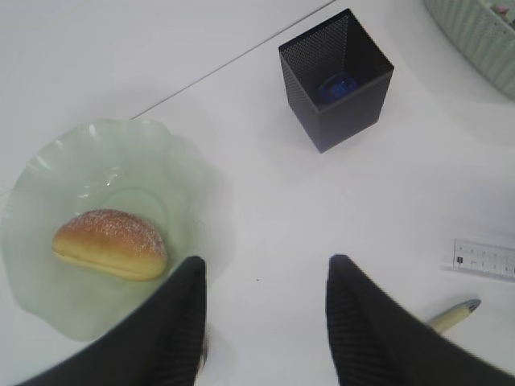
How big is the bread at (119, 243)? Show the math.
Physical size ~ 10.5 cm
Endpoints: (60, 227), (166, 256)
Size in pixels = sqrt((166 - 60)**2 + (256 - 227)**2) = 110 px
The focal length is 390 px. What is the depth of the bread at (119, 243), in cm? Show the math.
Depth = focal length * physical size / size in pixels = 390 * 10.5 / 110 = 37.2 cm
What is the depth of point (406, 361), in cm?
6.8
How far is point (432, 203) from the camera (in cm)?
39.2
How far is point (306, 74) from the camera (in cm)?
40.3
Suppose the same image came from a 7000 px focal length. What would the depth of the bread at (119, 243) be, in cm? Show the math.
Depth = focal length * physical size / size in pixels = 7000 * 10.5 / 110 = 668.2 cm
